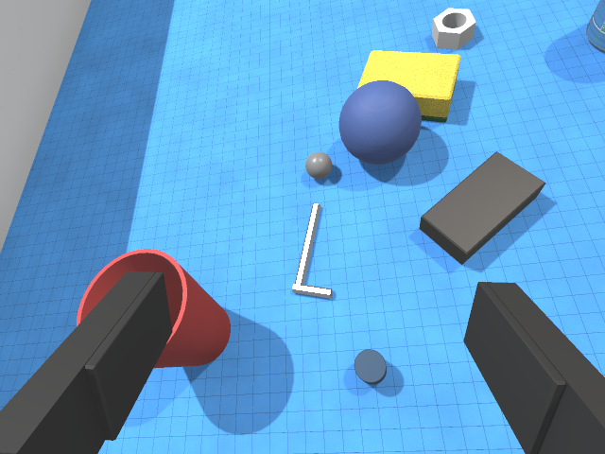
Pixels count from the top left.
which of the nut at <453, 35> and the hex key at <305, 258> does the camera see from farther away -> the nut
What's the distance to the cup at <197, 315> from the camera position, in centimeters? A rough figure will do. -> 25 cm
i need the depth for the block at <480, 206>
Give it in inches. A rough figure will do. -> 12 in
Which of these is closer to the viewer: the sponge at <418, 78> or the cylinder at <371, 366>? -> the cylinder
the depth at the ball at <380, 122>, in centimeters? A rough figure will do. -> 30 cm
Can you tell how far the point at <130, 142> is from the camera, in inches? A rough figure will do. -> 18 in
